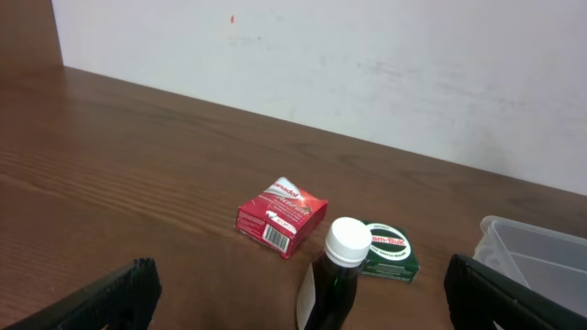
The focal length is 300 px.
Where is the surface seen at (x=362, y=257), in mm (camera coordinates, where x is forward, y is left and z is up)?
(201, -46, -62)

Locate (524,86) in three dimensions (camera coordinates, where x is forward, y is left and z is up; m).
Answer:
(0.522, -0.405, 0.138)

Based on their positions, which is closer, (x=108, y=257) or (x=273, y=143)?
(x=108, y=257)

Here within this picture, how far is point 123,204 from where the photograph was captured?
337 mm

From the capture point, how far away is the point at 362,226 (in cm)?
21.5

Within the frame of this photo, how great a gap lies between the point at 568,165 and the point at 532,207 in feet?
0.481

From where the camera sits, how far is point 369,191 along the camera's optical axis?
0.465m

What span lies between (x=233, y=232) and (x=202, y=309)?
9.6cm

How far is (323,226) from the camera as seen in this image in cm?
37.8

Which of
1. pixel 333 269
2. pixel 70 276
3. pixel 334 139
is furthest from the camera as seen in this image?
pixel 334 139

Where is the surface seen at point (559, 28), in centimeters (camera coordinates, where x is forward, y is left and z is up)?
(47.3, -42.2, 21.7)

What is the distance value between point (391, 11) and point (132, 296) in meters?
0.547

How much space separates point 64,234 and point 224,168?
0.201m

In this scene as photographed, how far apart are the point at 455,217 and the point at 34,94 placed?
70.7cm

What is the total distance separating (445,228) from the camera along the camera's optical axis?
1.391 ft

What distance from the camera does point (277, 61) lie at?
0.566m

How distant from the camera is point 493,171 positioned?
24.03 inches

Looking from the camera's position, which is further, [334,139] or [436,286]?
[334,139]

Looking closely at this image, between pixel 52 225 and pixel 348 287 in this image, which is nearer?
pixel 348 287

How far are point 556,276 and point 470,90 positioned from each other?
1.130 ft

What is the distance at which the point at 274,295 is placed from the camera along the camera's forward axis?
0.924 ft

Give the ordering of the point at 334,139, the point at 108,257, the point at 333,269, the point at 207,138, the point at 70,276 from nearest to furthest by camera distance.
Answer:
the point at 333,269
the point at 70,276
the point at 108,257
the point at 207,138
the point at 334,139

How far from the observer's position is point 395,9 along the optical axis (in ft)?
1.624
